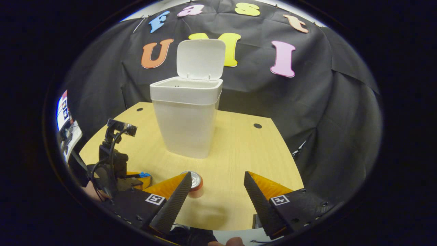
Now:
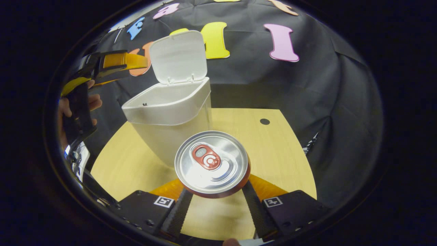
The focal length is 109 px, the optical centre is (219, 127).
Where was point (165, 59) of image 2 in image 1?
[189, 58]
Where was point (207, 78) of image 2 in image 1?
[221, 80]
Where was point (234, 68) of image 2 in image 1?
[238, 77]
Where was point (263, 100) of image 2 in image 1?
[257, 108]
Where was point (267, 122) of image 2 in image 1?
[260, 126]
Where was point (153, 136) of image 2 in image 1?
[171, 115]
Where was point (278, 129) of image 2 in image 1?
[269, 133]
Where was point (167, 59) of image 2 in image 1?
[192, 58]
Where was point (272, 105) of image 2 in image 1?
[265, 113]
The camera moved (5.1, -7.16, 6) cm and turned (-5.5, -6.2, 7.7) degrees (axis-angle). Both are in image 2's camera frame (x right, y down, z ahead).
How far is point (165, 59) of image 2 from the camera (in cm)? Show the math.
Same point in image 1: (189, 58)
Lens distortion: too large to triangulate
Depth by eye ≈ 24.5 cm
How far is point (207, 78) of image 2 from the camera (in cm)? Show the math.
Same point in image 1: (221, 80)
Lens distortion: too large to triangulate
Depth by eye ≈ 28.5 cm
